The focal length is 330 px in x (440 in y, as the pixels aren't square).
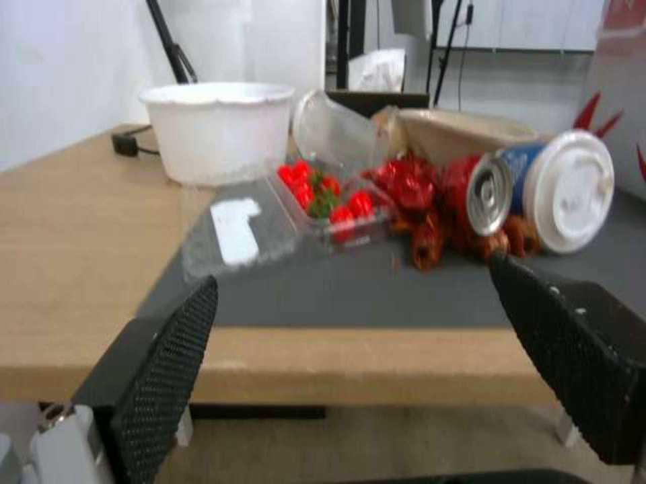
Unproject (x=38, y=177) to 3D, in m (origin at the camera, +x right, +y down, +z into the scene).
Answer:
(-0.416, -0.076, 0.465)

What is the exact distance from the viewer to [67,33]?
2.319 feet

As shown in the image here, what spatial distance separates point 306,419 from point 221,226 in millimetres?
866

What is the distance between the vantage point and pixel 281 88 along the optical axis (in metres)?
0.551

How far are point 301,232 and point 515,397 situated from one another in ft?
0.593

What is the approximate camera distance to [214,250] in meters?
0.299

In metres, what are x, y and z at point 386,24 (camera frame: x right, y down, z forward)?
(0.473, -1.300, 2.521)

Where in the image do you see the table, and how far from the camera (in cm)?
(81, 222), 35.1 cm

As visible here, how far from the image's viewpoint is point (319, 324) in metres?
0.229

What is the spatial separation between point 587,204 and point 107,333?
0.404 metres

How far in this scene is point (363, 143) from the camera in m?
0.477

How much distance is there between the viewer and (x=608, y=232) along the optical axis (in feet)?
1.164

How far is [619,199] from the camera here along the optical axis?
437 mm

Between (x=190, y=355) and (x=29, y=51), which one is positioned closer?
(x=190, y=355)

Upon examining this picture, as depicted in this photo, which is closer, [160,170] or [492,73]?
[160,170]

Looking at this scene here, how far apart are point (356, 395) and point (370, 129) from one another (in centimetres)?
34.0

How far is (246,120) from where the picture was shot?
41.2cm

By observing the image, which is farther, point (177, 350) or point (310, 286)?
point (310, 286)
